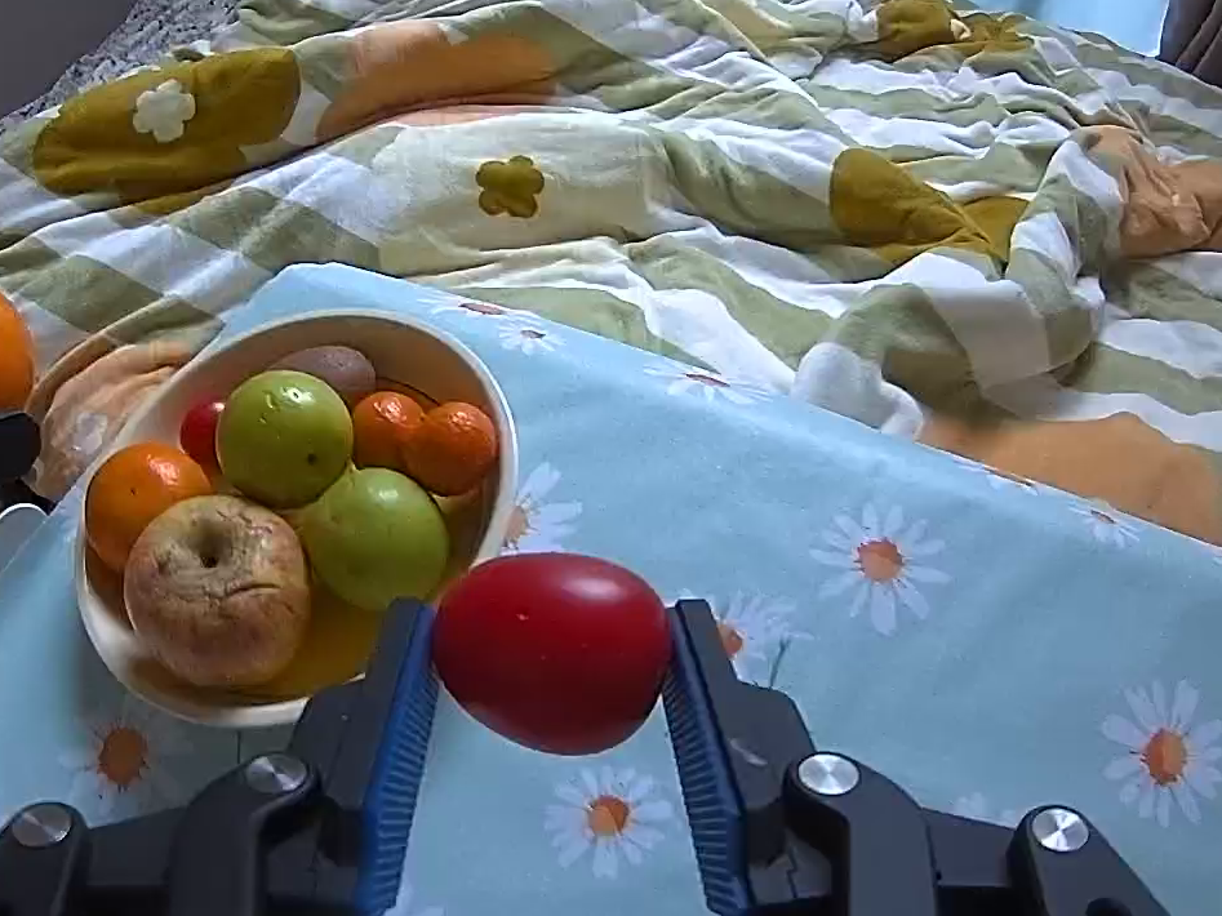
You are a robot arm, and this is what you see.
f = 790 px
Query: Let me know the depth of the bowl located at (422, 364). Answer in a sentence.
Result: From where the picture was taken, the bowl located at (422, 364) is about 355 mm away.
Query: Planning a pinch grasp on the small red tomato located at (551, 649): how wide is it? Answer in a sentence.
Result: The real-world width of the small red tomato located at (551, 649) is close to 33 mm.
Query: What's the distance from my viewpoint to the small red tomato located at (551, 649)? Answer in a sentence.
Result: The distance between the camera and the small red tomato located at (551, 649) comes out to 103 mm.
